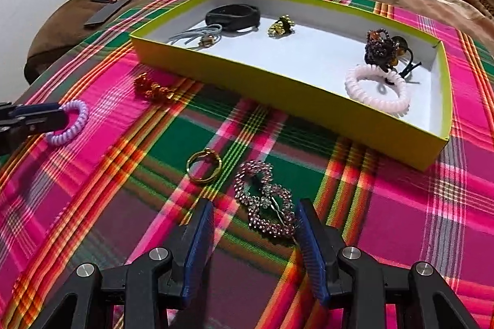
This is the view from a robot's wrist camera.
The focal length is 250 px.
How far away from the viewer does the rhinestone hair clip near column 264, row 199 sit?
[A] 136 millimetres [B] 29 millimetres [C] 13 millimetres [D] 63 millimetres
[A] 136 millimetres
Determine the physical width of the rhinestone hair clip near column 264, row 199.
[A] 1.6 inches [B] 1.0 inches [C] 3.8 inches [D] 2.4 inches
[B] 1.0 inches
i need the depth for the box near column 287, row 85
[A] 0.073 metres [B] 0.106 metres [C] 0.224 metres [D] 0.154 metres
[D] 0.154 metres
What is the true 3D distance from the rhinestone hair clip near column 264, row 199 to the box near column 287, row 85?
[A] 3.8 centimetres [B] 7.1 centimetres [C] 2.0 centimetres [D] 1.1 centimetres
[B] 7.1 centimetres
